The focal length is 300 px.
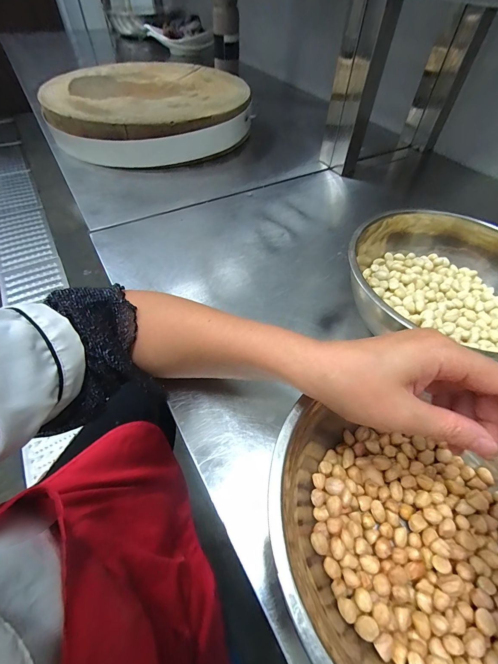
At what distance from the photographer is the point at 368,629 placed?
19.3 centimetres

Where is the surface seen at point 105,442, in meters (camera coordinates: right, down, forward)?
(-0.246, 0.189, 0.534)

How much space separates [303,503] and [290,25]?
1.26 metres

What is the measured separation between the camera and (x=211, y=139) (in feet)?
2.05

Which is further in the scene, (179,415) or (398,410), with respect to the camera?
(179,415)

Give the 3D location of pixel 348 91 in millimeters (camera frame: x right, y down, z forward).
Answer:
(200, -481, 594)

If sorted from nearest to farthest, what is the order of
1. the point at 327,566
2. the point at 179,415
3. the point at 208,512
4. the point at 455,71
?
the point at 327,566, the point at 179,415, the point at 455,71, the point at 208,512

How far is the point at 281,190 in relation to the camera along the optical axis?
59.6 centimetres

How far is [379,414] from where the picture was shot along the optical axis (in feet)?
0.60

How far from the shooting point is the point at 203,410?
1.013ft

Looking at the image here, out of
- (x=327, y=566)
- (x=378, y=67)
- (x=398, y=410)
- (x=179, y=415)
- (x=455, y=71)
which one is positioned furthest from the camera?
(x=455, y=71)

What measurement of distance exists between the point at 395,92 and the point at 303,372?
2.412 feet

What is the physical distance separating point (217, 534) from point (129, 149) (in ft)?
3.35

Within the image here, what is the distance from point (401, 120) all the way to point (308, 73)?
1.749 ft

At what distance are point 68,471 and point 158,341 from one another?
371 millimetres

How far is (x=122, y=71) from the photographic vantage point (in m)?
0.79

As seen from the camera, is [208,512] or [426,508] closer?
[426,508]

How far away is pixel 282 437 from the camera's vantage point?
221mm

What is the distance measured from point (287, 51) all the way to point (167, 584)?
1.43m

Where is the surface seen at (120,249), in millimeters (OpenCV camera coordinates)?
(-199, -128, 471)

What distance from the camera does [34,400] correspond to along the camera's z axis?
0.704ft

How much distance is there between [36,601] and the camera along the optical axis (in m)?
0.19

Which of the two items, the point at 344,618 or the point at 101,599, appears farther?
the point at 101,599
